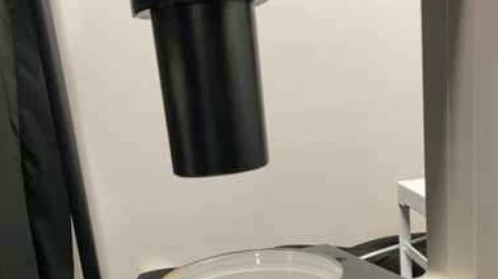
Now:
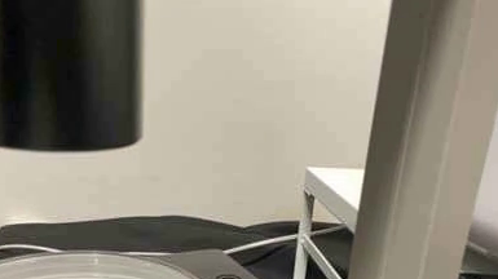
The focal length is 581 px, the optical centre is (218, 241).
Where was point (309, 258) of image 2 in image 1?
[412, 262]
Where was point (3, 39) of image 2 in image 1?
[189, 114]
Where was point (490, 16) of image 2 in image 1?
[489, 43]
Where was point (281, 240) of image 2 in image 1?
[385, 251]
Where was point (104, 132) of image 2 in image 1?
[246, 156]
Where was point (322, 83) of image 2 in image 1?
[412, 110]
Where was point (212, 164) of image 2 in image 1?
[318, 199]
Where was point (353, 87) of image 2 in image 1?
hidden
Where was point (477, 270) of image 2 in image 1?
out of view
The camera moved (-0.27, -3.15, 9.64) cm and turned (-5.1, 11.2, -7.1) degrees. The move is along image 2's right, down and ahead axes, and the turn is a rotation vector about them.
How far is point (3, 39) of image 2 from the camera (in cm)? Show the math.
Same point in image 1: (189, 114)
Lens distortion: small
Corrected for the turn = (189, 114) rotated by (5.1, -11.2, 7.1) degrees = (91, 44)
Disparity in x = 91 − 3 = 88 px
Pixels from centre = 91 − 218 = -127 px
Depth = (focal length × move right − pixels from centre × move ahead) / disparity = (581 × (-0.27) − (-127) × 9.64) / 88 = (-156.87 − (-1224.28)) / 88 = 1067.41 / 88 = 12.1 cm
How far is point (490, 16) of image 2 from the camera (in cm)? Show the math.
Same point in image 1: (489, 43)
Lens distortion: small
Corrected for the turn = (489, 43) rotated by (5.1, -11.2, 7.1) degrees = (391, 27)
Disparity in x = 391 − 490 = -99 px
Pixels from centre = 391 − 218 = 173 px
Depth = (focal length × move right − pixels from centre × move ahead) / disparity = (581 × (-0.27) − 173 × 9.64) / (-99) = (-156.87 − 1667.72) / (-99) = -1824.59 / (-99) = 18.4 cm
